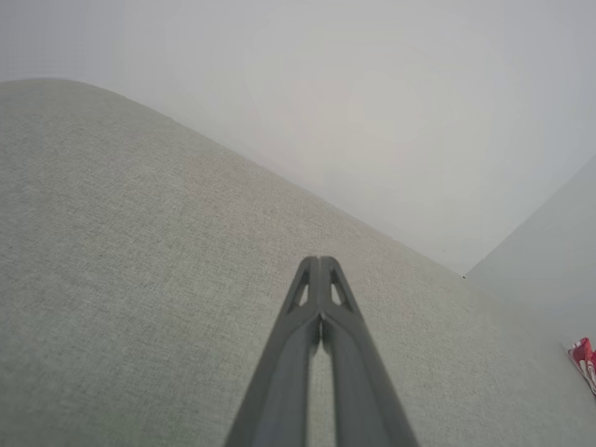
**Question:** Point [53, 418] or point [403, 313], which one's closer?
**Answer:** point [53, 418]

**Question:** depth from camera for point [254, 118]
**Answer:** 54 centimetres

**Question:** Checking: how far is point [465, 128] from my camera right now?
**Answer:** 54 centimetres

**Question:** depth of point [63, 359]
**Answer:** 17 centimetres

